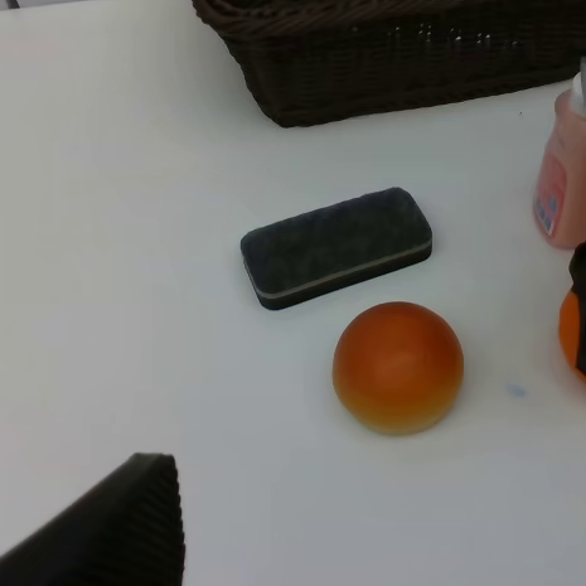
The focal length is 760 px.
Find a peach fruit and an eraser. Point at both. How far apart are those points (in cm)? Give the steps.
Peach fruit: at (397, 366), depth ≈ 37.6 cm
Eraser: at (337, 246), depth ≈ 45.7 cm
Difference in the image plane ≈ 7.3 cm
Depth difference = 45.7 - 37.6 = 8.1 cm
Distance = √(difference in the image plane² + depth difference²) = √(7.3² + 8.1²) = 10.9 cm
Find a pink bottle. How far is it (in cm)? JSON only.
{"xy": [576, 170], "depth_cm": 42.4}
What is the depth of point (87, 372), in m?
0.419
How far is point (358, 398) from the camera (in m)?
0.383
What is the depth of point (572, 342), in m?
0.391
